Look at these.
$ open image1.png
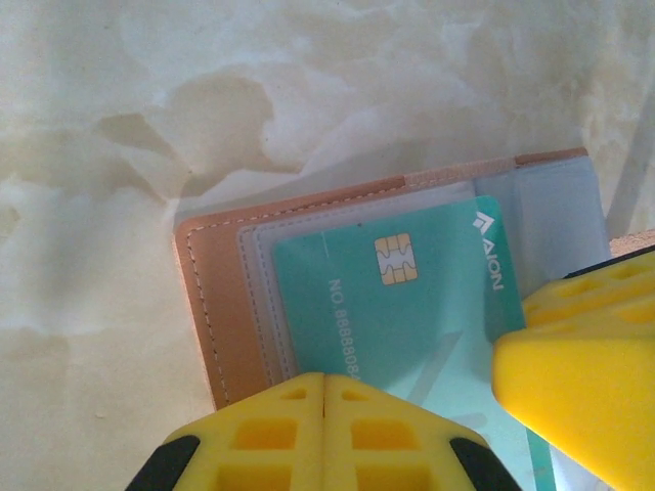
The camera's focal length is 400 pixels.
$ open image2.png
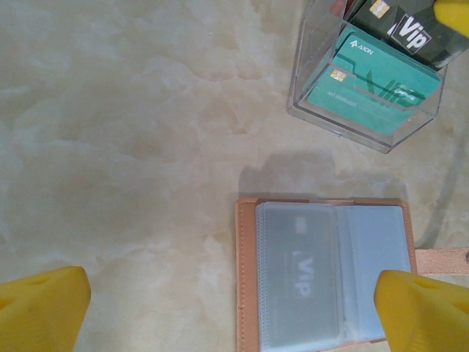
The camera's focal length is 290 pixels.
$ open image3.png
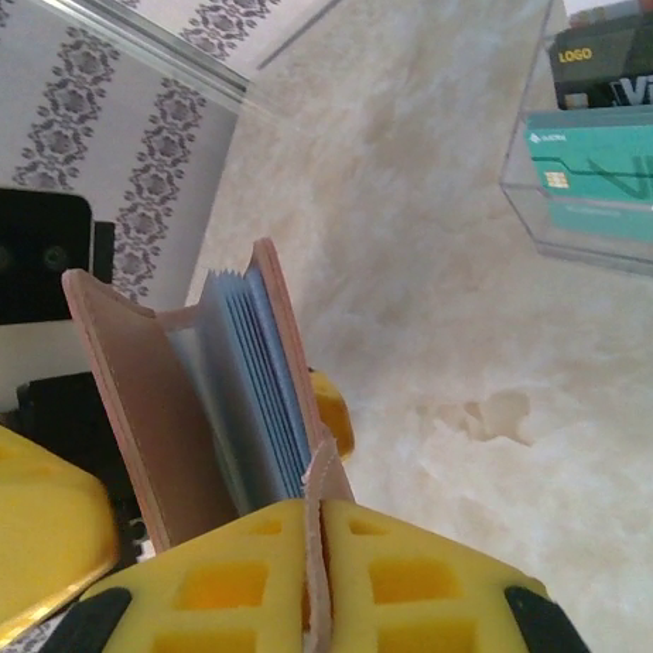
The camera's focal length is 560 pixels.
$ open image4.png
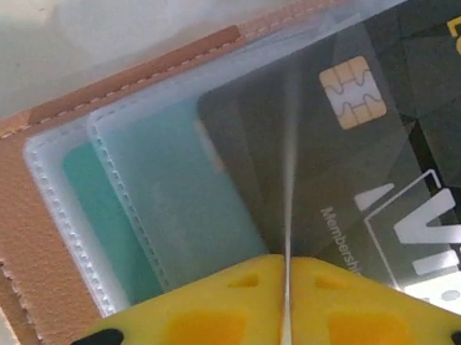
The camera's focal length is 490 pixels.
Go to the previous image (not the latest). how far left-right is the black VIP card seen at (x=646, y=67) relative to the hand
5.1 inches to the right.
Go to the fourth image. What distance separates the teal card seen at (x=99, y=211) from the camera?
Maybe 3.3 inches.
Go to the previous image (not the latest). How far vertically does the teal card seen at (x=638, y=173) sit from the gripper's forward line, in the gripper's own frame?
Around 1.2 inches up, I think.
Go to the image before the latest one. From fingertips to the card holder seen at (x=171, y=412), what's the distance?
About 1.8 inches.
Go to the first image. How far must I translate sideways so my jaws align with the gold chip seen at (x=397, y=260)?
For the gold chip seen at (x=397, y=260): 0.6 inches to the right.
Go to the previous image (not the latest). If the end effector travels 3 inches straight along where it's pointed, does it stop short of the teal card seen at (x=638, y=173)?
Yes
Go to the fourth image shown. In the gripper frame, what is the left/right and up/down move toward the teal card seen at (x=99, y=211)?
Needs 1.3 inches to the left and 0.7 inches up to point at the teal card seen at (x=99, y=211).
